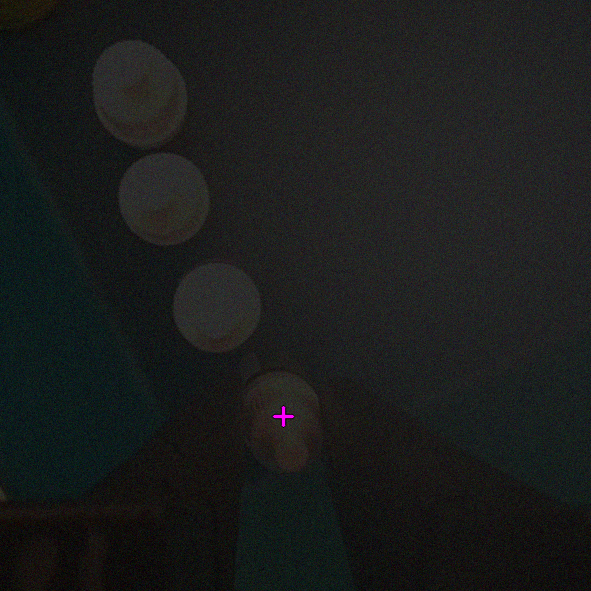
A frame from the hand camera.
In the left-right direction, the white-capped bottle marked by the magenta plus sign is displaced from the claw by 0.002 meters left.
